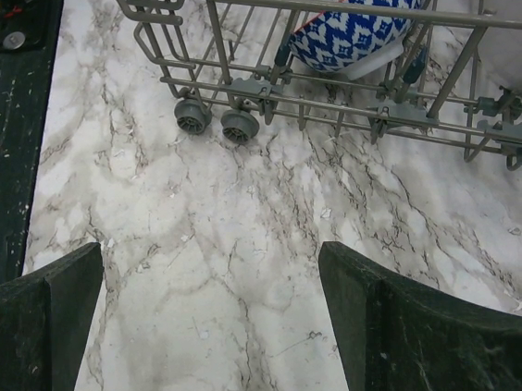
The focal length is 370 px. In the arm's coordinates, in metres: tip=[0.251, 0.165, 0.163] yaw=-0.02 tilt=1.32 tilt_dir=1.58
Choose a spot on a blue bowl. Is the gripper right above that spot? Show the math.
Blue bowl: pixel (335, 40)
Going straight down, the gripper lands at: (241, 308)
Error right in the picture ≈ 0.083 m
Error up in the picture ≈ 0.177 m
Picture right, in the arm's axes = (cos(yaw), sin(yaw)) = (cos(-0.02), sin(-0.02)) = (1.000, -0.020)
Picture up, in the arm's axes = (-sin(yaw), cos(yaw)) = (0.020, 1.000)
Move = error right × picture right + error up × picture up = 0.083 × (1.000, -0.020) + 0.177 × (0.020, 1.000) = (0.087, 0.175) m
Target = tip + move = (0.251, 0.165) + (0.087, 0.175) = (0.338, 0.340) m
Length of the move = √(0.087² + 0.175²) = 0.195 m
Lined up (within 0.02 m)? 0.195 ≥ 0.02, so no
